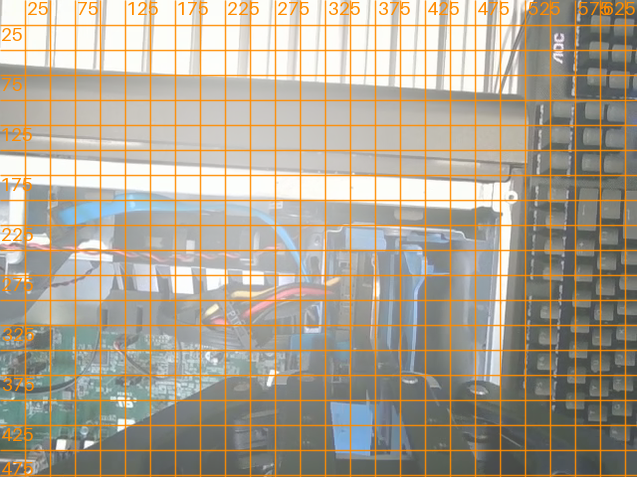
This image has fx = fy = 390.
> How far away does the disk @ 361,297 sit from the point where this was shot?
0.170 m
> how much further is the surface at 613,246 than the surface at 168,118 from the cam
0.145 m
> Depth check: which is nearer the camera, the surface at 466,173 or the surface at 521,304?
The surface at 466,173
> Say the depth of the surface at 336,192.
0.150 m
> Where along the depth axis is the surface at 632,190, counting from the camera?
0.297 m
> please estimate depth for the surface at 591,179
0.295 m
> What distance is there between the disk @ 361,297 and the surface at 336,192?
0.049 m
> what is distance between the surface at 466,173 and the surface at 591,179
0.210 m
